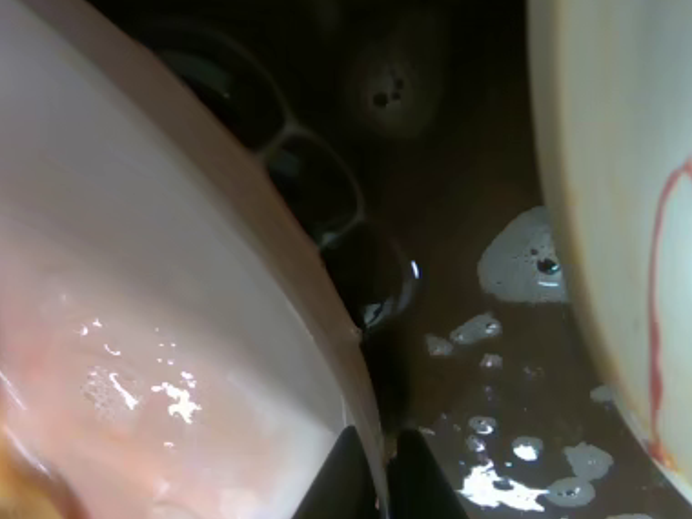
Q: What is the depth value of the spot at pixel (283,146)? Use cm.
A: 7.7 centimeters.
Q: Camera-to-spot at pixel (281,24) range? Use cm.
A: 6.7 centimeters.
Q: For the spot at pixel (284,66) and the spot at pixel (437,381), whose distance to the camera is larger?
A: The spot at pixel (437,381).
